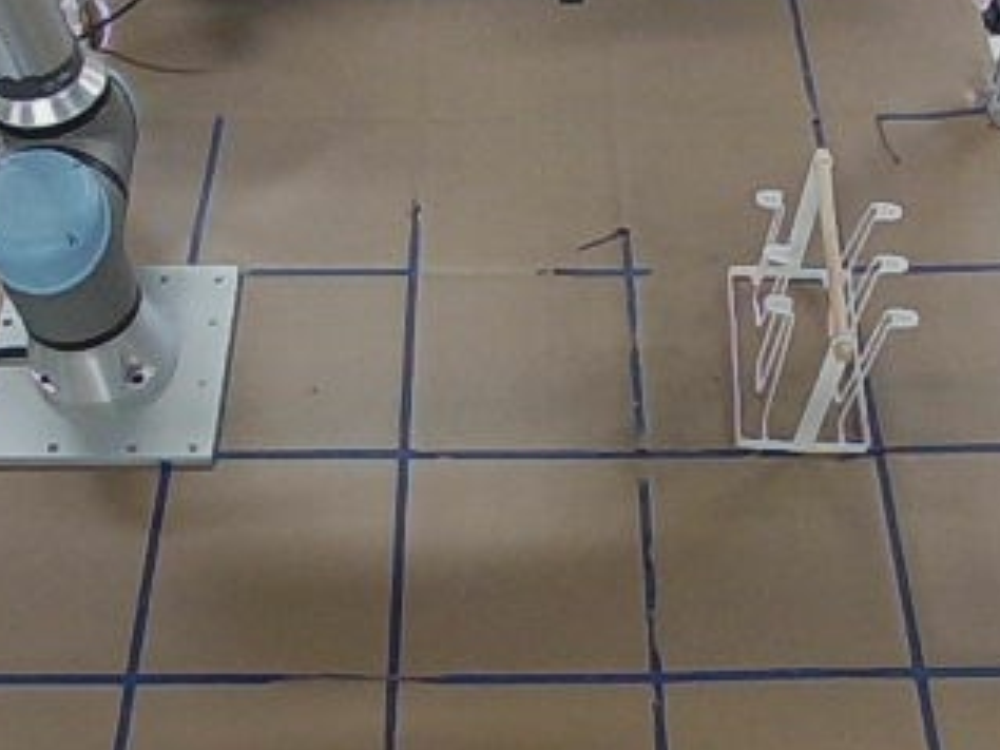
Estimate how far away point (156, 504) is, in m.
1.16
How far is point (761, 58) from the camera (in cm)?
146.7
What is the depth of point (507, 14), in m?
1.52
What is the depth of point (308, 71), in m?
1.46
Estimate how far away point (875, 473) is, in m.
1.16
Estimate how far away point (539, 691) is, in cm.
105.7
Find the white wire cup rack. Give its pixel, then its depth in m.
(802, 349), 1.234 m
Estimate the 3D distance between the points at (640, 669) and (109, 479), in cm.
56.0
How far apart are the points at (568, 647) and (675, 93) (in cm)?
75.4
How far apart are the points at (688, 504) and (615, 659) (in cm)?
18.2
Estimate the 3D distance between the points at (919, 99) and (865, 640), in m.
0.74
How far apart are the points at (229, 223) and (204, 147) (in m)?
0.13
